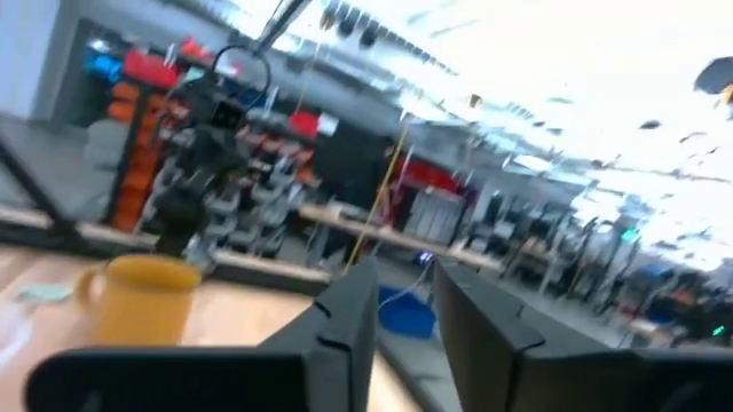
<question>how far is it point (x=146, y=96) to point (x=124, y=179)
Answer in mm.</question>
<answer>About 570 mm</answer>
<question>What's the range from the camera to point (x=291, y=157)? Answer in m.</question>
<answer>About 2.313 m</answer>
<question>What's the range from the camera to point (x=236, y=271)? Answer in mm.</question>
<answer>About 750 mm</answer>
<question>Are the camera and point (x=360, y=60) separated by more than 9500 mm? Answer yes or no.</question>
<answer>No</answer>
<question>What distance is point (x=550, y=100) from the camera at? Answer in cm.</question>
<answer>About 452.6 cm</answer>
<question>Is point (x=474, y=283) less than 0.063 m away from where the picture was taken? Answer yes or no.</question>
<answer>No</answer>
